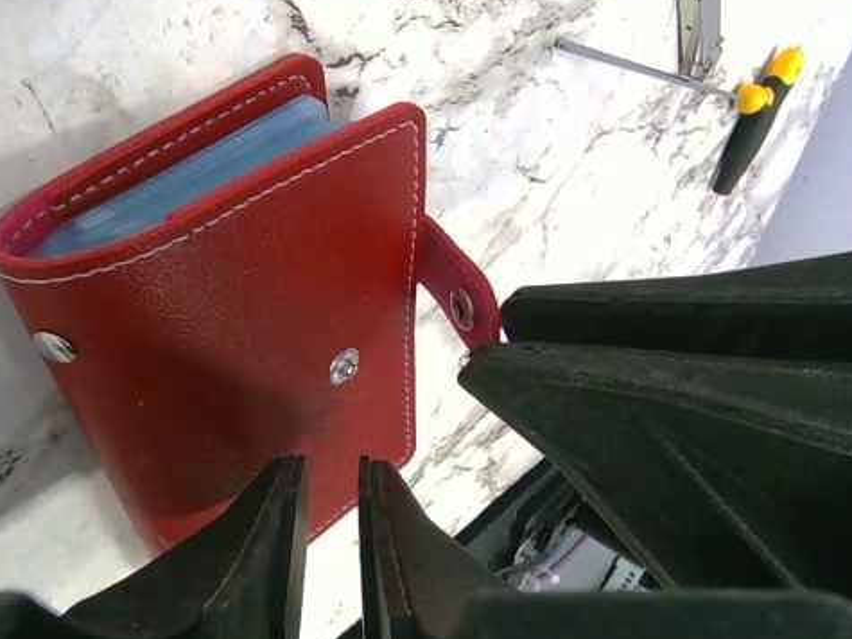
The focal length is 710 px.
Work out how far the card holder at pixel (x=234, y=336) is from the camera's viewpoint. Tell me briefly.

4.9in, roughly.

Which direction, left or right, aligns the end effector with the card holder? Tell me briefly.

Left.

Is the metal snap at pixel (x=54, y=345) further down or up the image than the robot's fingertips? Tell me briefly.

The metal snap at pixel (x=54, y=345) is further up in the image.

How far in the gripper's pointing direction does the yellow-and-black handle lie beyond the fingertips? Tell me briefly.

Around 9.9in forward.

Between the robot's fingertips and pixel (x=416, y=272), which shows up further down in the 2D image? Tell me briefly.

The robot's fingertips are further down in the 2D image.

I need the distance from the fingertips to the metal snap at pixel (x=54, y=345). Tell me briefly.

2.5in away.

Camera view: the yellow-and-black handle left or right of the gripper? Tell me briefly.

Looks like right.

